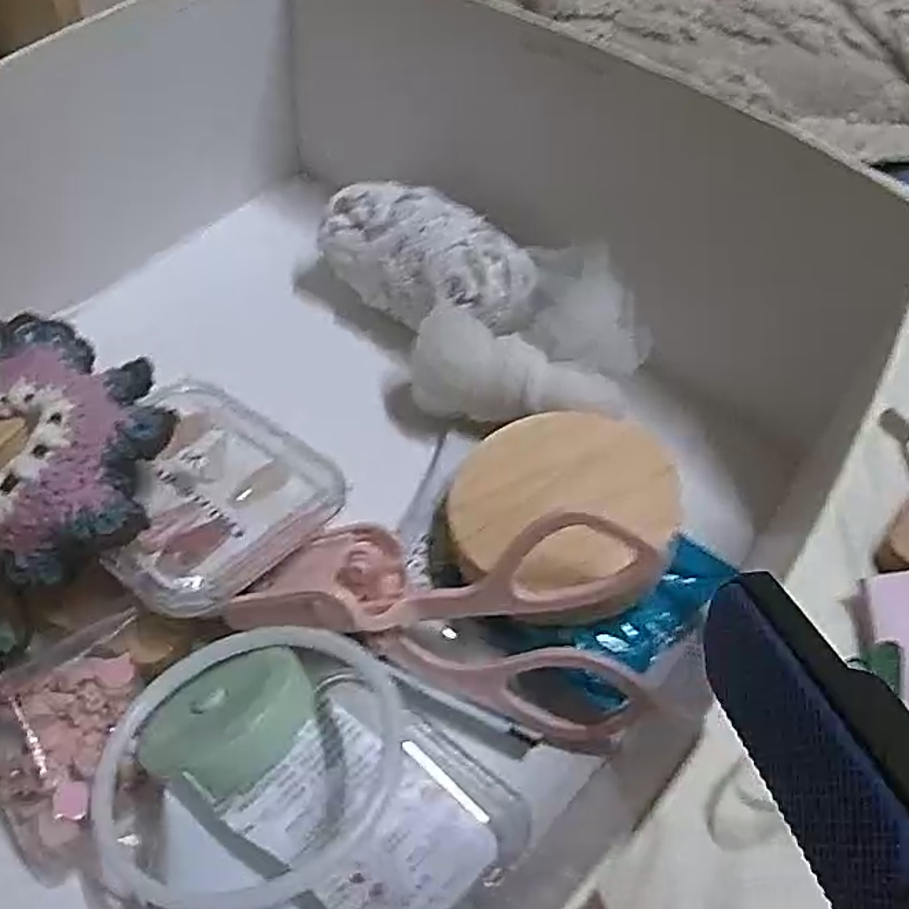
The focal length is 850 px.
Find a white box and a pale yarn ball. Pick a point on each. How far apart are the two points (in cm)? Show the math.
White box: pixel (142, 169), depth: about 32.2 cm
Pale yarn ball: pixel (409, 250), depth: about 29.5 cm
Offset across the image: about 10.8 cm
Depth offset = 32.2 - 29.5 = 2.7 cm
Total distance = sqrt(offset across the image^2 + depth offset^2) = sqrt(10.8^2 + 2.7^2) = 11.1 cm
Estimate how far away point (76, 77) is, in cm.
27.5
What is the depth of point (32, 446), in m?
0.208
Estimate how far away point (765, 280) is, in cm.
24.3
